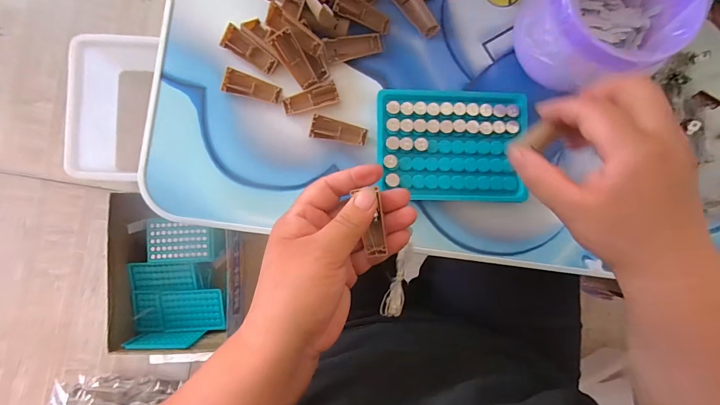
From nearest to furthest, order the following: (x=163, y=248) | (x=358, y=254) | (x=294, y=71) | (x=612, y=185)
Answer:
(x=612, y=185) → (x=358, y=254) → (x=294, y=71) → (x=163, y=248)

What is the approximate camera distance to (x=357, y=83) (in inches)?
12.32

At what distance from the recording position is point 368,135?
306mm

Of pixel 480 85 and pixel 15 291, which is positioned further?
pixel 15 291

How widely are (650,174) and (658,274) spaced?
0.058 metres

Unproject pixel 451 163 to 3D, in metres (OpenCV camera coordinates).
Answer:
(0.081, -0.034, 0.308)

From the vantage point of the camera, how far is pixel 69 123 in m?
0.692

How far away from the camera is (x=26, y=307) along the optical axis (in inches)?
31.23

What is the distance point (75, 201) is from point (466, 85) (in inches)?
34.34

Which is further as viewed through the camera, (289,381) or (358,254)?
(358,254)

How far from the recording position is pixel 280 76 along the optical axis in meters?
0.306

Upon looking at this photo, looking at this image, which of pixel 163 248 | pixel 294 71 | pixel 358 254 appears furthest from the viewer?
pixel 163 248

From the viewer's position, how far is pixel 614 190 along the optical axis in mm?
202

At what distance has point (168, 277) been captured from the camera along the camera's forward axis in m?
0.739

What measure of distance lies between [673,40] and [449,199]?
192mm

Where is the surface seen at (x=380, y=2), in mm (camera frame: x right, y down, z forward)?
(18, -178, 313)

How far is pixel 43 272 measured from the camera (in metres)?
0.795

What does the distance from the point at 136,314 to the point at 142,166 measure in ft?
1.897

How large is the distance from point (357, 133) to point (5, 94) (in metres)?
0.941

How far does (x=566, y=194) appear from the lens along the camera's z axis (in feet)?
0.720

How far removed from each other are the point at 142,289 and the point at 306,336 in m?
0.669

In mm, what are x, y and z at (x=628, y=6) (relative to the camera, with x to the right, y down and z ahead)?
(223, -163, 292)

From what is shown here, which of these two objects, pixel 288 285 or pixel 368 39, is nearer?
pixel 288 285
